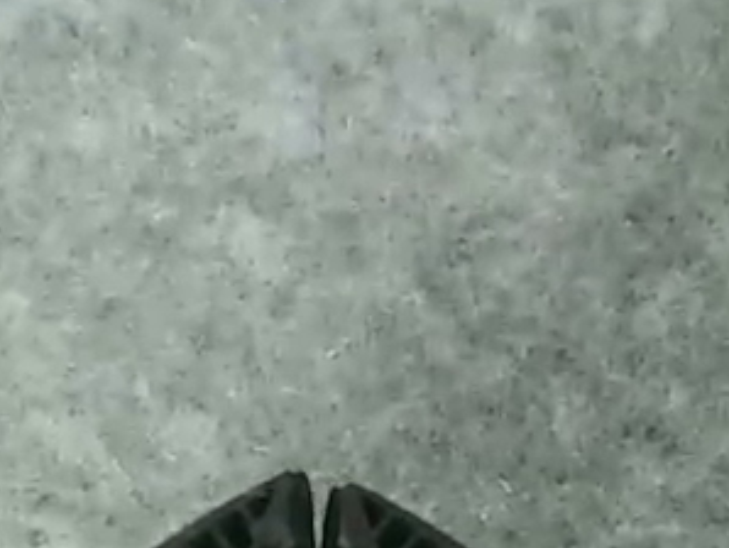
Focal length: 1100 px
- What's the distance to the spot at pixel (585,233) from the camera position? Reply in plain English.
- The spot at pixel (585,233) has a depth from the camera of 16.0cm.
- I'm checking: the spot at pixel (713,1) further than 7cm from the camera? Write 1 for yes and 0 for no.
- 1
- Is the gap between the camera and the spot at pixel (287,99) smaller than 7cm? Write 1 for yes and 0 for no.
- 0
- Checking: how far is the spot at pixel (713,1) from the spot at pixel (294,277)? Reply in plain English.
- A straight line from the spot at pixel (713,1) to the spot at pixel (294,277) would be 7.4cm long.
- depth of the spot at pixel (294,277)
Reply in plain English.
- The distance between the lens and the spot at pixel (294,277) is 16.0cm.
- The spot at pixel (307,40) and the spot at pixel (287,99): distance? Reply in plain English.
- Measured in 3D, the distance from the spot at pixel (307,40) to the spot at pixel (287,99) is 0.9cm.
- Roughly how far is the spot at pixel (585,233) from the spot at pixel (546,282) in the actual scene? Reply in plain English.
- The distance from the spot at pixel (585,233) to the spot at pixel (546,282) is 0.9cm.
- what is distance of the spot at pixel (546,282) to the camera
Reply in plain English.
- In this image, the depth of the spot at pixel (546,282) is roughly 16.0cm.
